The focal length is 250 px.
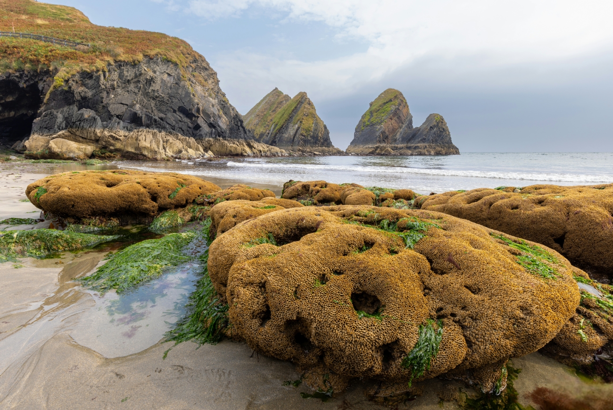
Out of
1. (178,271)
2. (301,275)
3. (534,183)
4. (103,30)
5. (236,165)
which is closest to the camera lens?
(301,275)

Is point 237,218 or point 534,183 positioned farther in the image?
point 534,183

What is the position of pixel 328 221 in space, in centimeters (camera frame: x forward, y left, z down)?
(375, -33, 24)

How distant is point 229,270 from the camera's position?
3039 millimetres

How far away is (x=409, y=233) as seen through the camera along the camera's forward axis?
11.2 feet

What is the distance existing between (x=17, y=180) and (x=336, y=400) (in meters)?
19.9

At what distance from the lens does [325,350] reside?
2.29 metres

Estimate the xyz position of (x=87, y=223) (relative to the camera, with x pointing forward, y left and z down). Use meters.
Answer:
(6.93, 6.00, 0.50)

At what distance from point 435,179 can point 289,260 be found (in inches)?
867

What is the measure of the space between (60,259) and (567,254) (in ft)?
32.0

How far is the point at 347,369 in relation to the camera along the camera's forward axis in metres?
2.19

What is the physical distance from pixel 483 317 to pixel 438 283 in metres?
0.46

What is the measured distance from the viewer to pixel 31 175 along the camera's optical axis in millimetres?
16109

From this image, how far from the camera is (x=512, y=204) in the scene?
587 cm

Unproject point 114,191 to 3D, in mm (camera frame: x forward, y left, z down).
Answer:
(7301, 5535, -381)

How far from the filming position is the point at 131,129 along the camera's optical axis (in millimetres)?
40281

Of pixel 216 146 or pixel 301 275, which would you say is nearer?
pixel 301 275

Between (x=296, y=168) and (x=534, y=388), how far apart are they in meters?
32.5

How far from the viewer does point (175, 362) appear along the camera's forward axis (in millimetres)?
2656

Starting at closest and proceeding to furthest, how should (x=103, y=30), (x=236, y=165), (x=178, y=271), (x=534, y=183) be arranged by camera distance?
(x=178, y=271) → (x=534, y=183) → (x=236, y=165) → (x=103, y=30)

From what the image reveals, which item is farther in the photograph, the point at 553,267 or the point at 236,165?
the point at 236,165

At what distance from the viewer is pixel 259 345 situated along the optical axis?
2.47 metres

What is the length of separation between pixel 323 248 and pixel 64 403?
269 centimetres
